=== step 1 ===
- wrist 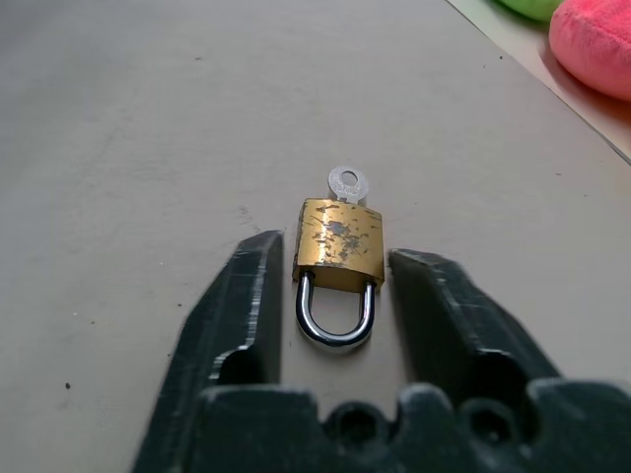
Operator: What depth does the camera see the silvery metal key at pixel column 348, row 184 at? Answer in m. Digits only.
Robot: 0.127
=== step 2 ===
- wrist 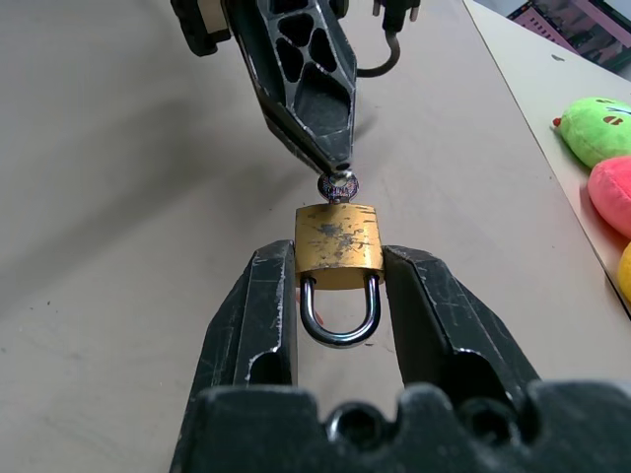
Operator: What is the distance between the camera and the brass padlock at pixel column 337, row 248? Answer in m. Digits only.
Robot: 0.098
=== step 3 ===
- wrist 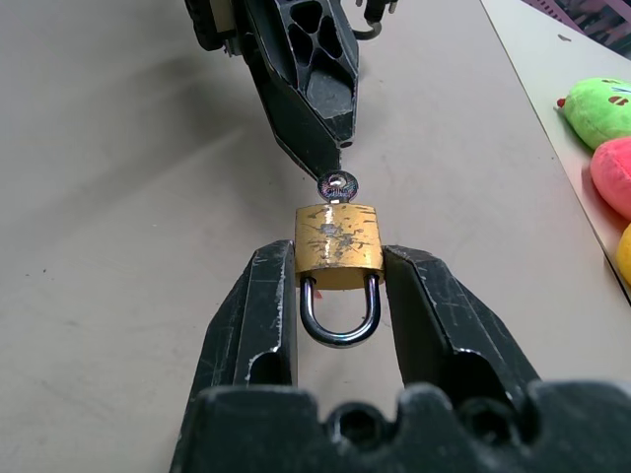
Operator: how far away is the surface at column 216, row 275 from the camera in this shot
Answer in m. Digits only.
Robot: 0.145
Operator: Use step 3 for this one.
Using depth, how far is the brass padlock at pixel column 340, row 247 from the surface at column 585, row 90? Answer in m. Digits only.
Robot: 0.376
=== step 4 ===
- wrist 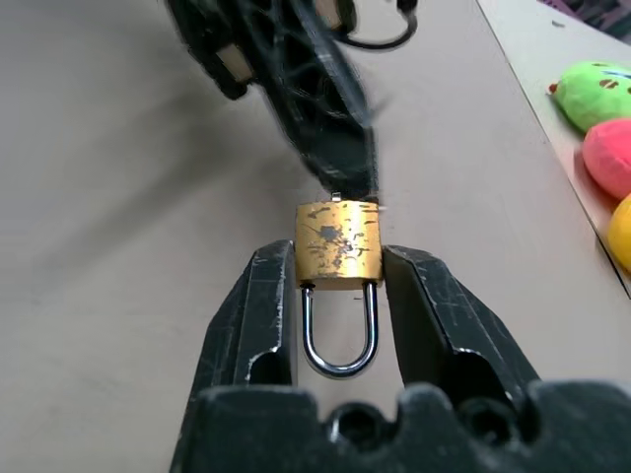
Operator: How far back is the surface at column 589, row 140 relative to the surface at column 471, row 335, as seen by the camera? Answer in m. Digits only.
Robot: 0.240
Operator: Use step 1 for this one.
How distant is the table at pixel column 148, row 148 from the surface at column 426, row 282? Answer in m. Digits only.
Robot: 0.094
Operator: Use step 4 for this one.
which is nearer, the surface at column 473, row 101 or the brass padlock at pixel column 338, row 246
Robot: brass padlock at pixel column 338, row 246
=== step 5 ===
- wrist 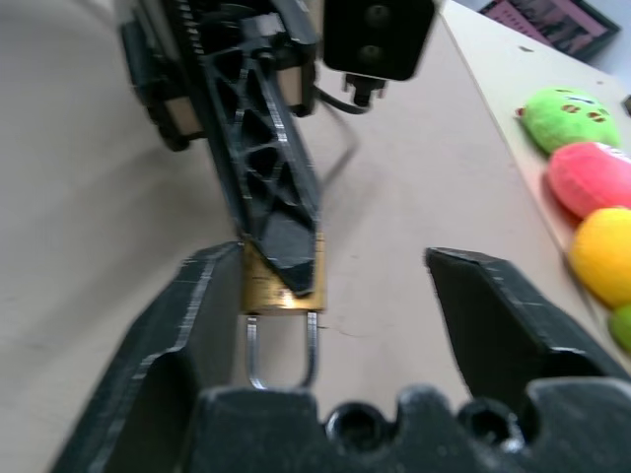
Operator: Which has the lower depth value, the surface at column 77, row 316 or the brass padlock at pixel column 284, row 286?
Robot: brass padlock at pixel column 284, row 286
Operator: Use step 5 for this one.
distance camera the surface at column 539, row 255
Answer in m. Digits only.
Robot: 0.275
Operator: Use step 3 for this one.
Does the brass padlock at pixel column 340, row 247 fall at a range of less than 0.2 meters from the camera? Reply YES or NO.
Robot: YES
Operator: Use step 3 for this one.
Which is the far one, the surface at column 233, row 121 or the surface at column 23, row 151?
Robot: surface at column 233, row 121
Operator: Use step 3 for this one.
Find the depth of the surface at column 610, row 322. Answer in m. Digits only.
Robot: 0.230
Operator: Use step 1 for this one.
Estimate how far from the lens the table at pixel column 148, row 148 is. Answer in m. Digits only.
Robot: 0.124
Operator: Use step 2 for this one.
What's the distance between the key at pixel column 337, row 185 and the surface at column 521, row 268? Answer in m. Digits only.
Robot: 0.177
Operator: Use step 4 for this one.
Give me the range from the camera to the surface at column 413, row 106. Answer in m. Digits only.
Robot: 0.280
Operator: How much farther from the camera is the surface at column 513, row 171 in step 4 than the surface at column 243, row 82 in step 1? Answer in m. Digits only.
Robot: 0.127
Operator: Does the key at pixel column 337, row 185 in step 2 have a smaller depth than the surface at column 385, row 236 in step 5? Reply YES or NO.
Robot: YES
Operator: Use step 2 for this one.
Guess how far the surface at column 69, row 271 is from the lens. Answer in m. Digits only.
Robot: 0.131
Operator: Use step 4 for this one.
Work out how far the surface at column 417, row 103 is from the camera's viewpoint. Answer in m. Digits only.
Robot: 0.285
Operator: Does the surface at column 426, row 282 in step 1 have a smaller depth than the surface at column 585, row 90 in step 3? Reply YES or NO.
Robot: YES
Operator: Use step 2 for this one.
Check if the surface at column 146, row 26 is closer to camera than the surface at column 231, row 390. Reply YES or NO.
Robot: NO
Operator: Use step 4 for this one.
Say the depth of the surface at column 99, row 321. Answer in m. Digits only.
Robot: 0.124
